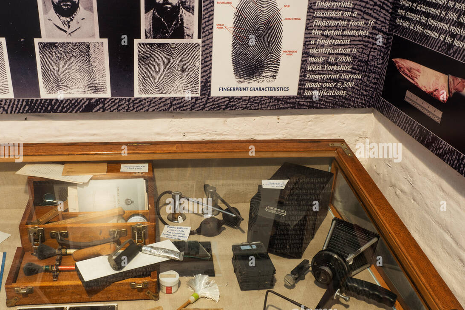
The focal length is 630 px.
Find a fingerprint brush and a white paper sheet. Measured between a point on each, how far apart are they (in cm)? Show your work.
Fingerprint brush: at (199, 291), depth ≈ 149.2 cm
White paper sheet: at (105, 268), depth ≈ 150.2 cm
Offset across the image ≈ 23.1 cm
Depth offset = 150.2 - 149.2 = 1.0 cm
Distance = √(offset across the image² + depth offset²) = √(23.1² + 1.0²) = 23.1 cm
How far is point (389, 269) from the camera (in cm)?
155.2
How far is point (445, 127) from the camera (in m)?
1.565
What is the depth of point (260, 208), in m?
1.688
